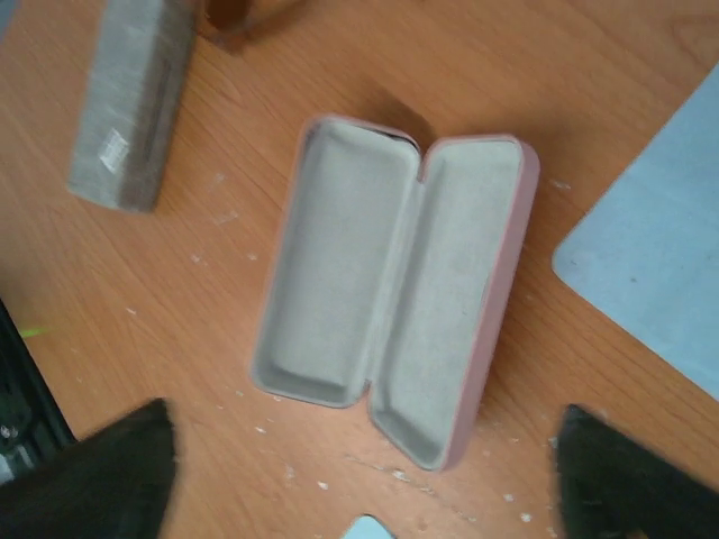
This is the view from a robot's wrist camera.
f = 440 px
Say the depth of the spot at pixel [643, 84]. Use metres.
0.213 m

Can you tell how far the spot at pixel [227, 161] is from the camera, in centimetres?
32.5 cm

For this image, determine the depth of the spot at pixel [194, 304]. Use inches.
13.2 in

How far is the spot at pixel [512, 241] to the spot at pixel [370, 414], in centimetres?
13.0 cm

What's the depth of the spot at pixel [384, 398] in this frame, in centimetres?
25.3 cm

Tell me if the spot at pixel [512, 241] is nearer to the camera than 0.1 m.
no

